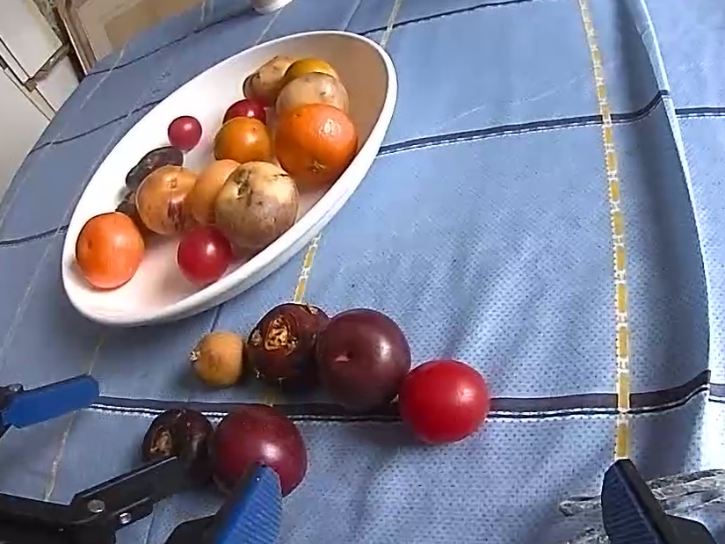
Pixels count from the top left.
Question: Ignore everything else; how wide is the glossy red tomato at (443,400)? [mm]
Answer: 33

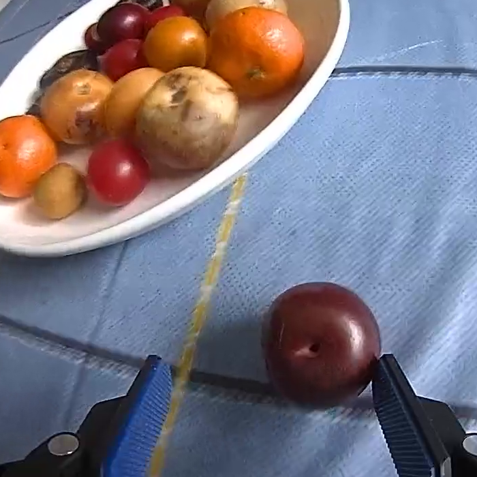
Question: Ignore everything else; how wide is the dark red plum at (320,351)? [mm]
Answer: 35

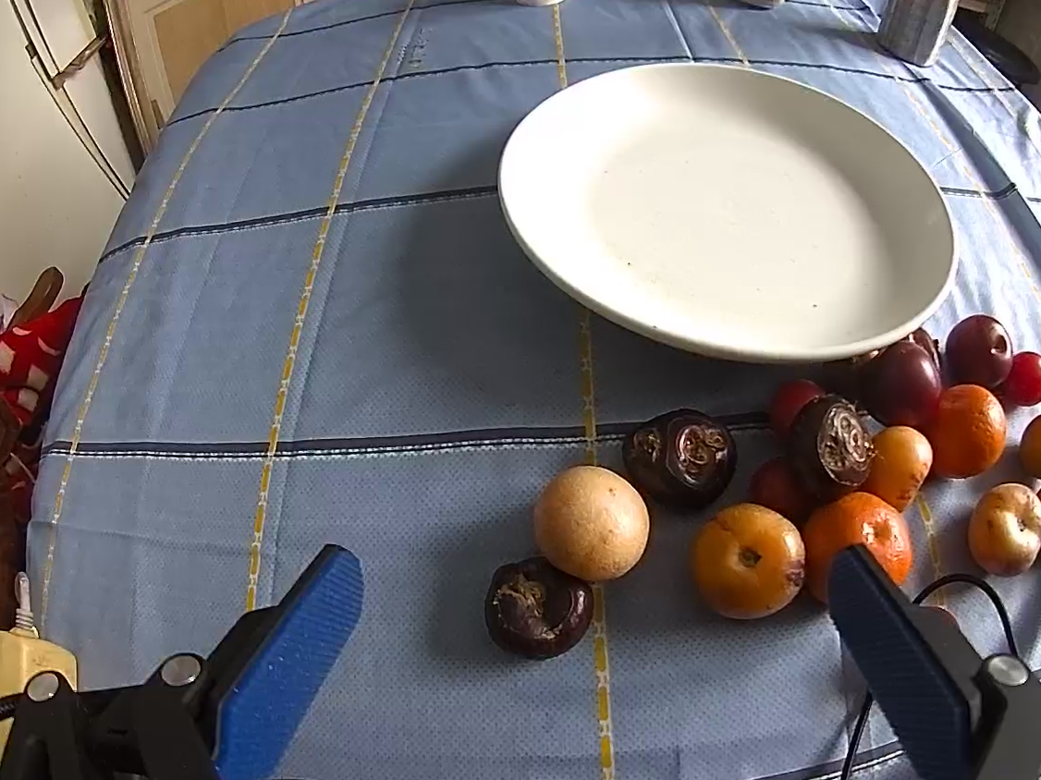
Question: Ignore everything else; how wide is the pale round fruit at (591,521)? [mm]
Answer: 44

